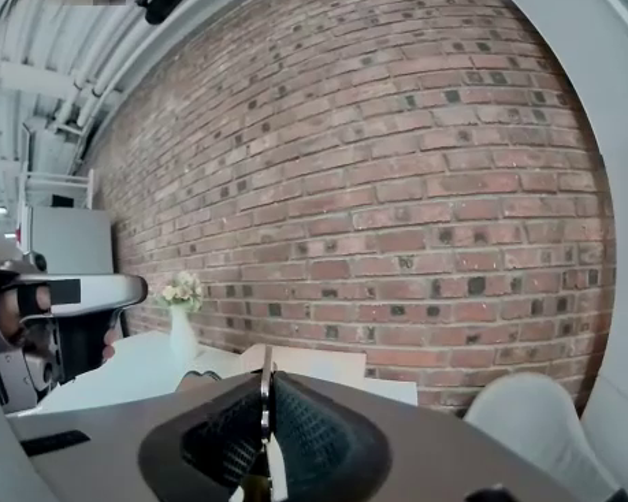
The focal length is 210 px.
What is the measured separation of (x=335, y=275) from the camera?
1.861ft

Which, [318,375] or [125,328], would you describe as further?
[125,328]

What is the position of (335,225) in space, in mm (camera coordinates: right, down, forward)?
(60, -70, 567)

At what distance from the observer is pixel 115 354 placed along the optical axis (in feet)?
1.778

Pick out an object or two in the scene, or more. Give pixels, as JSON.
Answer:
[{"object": "utensil", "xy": [264, 389]}]

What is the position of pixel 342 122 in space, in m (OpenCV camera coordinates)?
(0.092, -0.365, 0.557)

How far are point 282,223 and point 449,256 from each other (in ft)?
1.490

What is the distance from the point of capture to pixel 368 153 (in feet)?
1.760

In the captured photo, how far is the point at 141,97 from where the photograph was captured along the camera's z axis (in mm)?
989

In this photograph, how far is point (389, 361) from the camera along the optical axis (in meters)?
0.516

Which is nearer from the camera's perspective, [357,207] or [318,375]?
[318,375]

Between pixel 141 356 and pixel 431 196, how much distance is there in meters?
1.099

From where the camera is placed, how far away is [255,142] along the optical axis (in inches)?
25.69

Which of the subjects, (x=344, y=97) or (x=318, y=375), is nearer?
(x=318, y=375)

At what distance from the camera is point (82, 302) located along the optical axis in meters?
0.093

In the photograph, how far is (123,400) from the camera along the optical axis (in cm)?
31.5

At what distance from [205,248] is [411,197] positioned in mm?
708

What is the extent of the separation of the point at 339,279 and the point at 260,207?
33.5 centimetres
